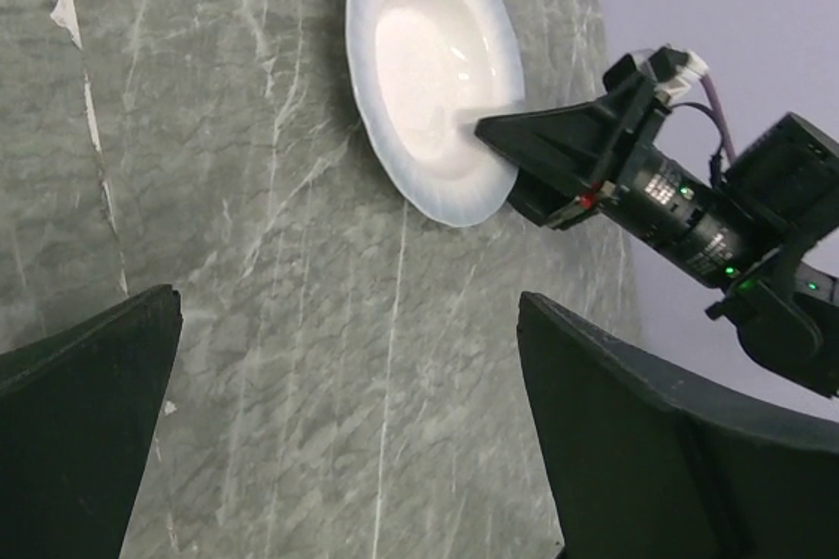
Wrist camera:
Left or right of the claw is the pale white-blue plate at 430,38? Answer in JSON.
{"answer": "right"}

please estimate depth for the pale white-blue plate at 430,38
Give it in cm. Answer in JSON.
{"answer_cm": 38.0}

